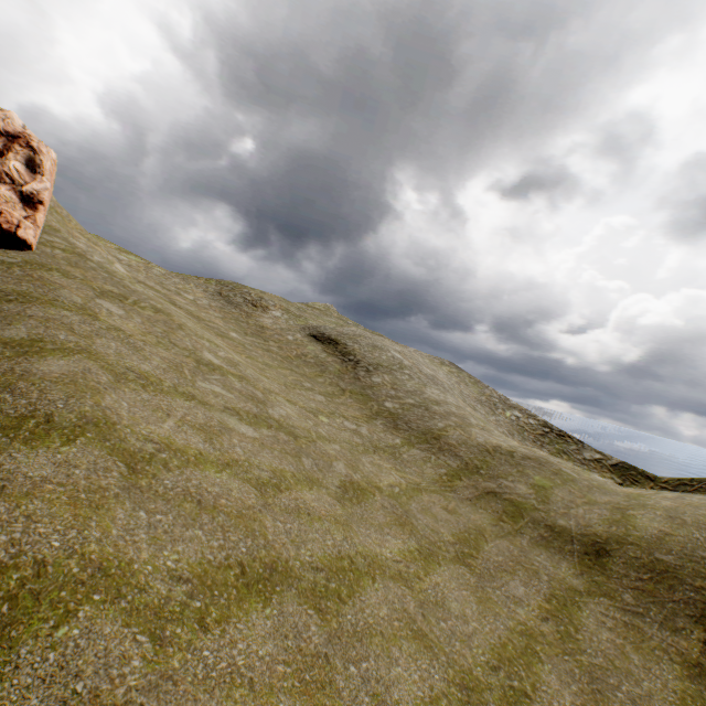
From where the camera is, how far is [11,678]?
3.78 m

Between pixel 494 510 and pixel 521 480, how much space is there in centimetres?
303

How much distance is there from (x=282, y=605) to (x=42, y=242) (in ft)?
56.3

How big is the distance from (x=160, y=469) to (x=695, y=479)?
141 feet

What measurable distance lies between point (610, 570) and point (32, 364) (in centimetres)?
1778

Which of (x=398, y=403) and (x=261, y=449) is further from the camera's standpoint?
(x=398, y=403)

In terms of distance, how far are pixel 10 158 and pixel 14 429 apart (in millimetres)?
15898

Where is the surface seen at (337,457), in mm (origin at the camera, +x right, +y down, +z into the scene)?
(-632, 4121, 13953)

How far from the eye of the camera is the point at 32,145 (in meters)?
16.3

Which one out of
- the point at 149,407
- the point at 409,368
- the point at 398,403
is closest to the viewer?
the point at 149,407

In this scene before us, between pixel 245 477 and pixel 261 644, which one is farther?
pixel 245 477

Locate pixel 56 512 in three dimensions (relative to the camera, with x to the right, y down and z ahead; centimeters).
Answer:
(-447, 241, 533)

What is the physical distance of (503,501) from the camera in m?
15.4

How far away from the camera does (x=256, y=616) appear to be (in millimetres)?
6078

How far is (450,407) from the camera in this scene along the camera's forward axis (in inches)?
1023

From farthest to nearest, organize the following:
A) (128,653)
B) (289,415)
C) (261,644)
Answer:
(289,415), (261,644), (128,653)

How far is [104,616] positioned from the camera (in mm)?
4613

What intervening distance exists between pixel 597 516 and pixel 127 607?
16641 millimetres

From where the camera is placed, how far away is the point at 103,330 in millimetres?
10930

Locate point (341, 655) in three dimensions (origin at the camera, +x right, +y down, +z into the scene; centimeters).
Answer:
(-21, 541, 631)

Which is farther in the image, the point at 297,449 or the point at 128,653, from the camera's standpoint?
the point at 297,449

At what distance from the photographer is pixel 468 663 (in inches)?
295

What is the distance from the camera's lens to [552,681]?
791cm
